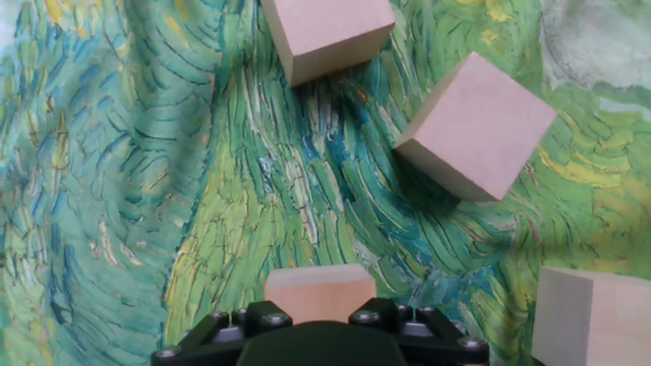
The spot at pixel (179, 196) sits 28.6 cm from the camera.
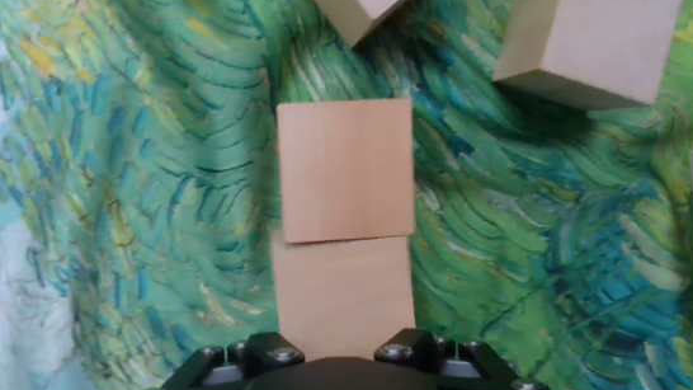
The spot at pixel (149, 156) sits 29.0 cm from the camera.
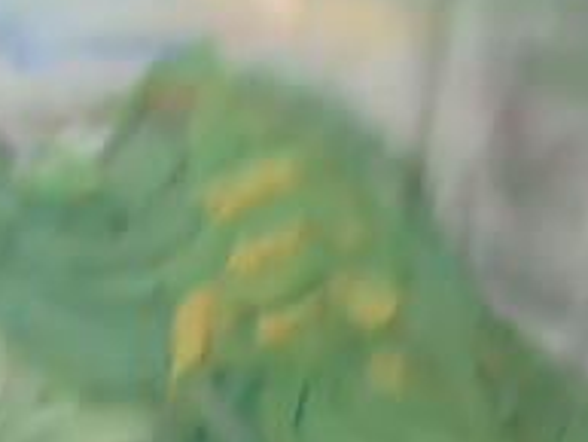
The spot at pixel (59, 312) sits 35.9 cm from the camera.
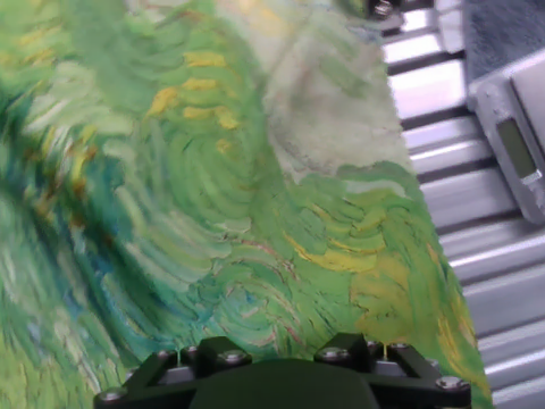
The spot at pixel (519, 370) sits 35.4 cm from the camera.
